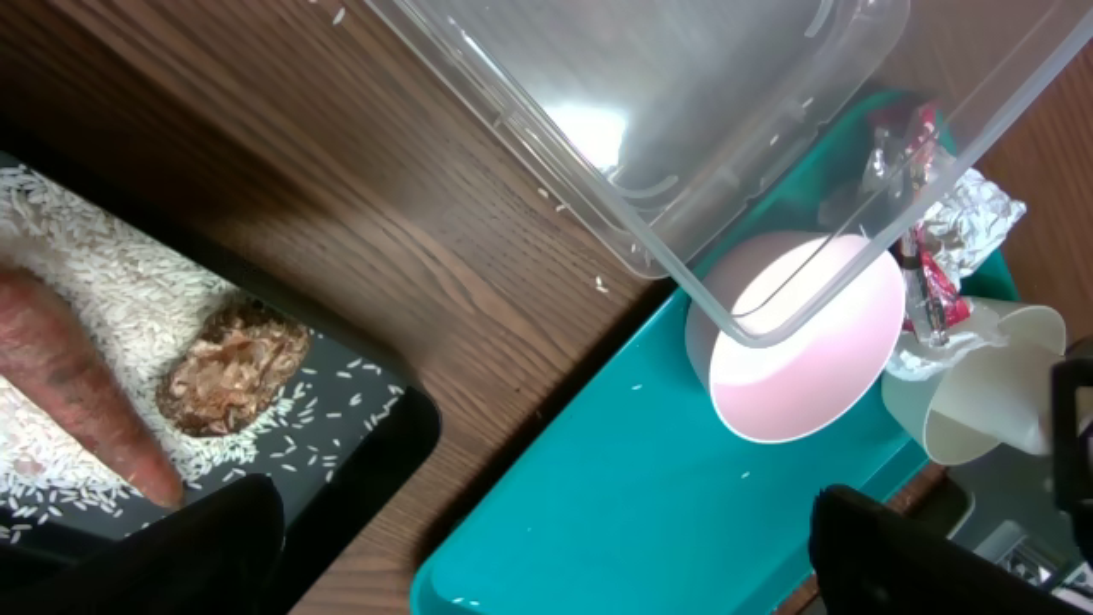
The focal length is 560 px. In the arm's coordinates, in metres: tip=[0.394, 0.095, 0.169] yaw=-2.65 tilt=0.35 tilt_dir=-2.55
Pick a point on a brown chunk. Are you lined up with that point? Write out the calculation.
Brown chunk: at (241, 361)
Where the gripper would land: (413, 232)
Error right in the picture ≈ -0.074 m
Error up in the picture ≈ -0.038 m
Picture right, in the arm's axes = (cos(yaw), sin(yaw)) = (cos(-2.65), sin(-2.65)) = (-0.882, -0.472)
Picture up, in the arm's axes = (-sin(yaw), cos(yaw)) = (0.472, -0.882)
Move = error right · picture right + error up · picture up = -0.074 · (-0.882, -0.472) + (-0.038) · (0.472, -0.882) = (0.047, 0.068) m
Target = tip + move = (0.394, 0.095) + (0.047, 0.068) = (0.441, 0.163) m
Distance to move = √(0.047² + 0.068²) = 0.083 m
Lined up (within 0.02 m)? 0.083 ≥ 0.02, so no
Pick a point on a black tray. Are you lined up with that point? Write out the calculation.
Black tray: at (332, 509)
Where the gripper would land: (413, 232)
Error right in the picture ≈ -0.053 m
Error up in the picture ≈ -0.134 m
Picture right, in the arm's axes = (cos(yaw), sin(yaw)) = (cos(-2.65), sin(-2.65)) = (-0.882, -0.472)
Picture up, in the arm's axes = (-sin(yaw), cos(yaw)) = (0.472, -0.882)
Move = error right · picture right + error up · picture up = -0.053 · (-0.882, -0.472) + (-0.134) · (0.472, -0.882) = (-0.017, 0.143) m
Target = tip + move = (0.394, 0.095) + (-0.017, 0.143) = (0.377, 0.238) m
Distance to move = √((-0.017)² + 0.143²) = 0.144 m
Lined up (within 0.02 m)? 0.144 ≥ 0.02, so no
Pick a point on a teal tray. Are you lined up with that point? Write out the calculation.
Teal tray: at (639, 520)
Where the gripper would land: (413, 232)
Error right in the picture ≈ 0.129 m
Error up in the picture ≈ -0.210 m
Picture right, in the arm's axes = (cos(yaw), sin(yaw)) = (cos(-2.65), sin(-2.65)) = (-0.882, -0.472)
Picture up, in the arm's axes = (-sin(yaw), cos(yaw)) = (0.472, -0.882)
Move = error right · picture right + error up · picture up = 0.129 · (-0.882, -0.472) + (-0.210) · (0.472, -0.882) = (-0.213, 0.124) m
Target = tip + move = (0.394, 0.095) + (-0.213, 0.124) = (0.181, 0.219) m
Distance to move = √((-0.213)² + 0.124²) = 0.246 m
Lined up (within 0.02 m)? 0.246 ≥ 0.02, so no
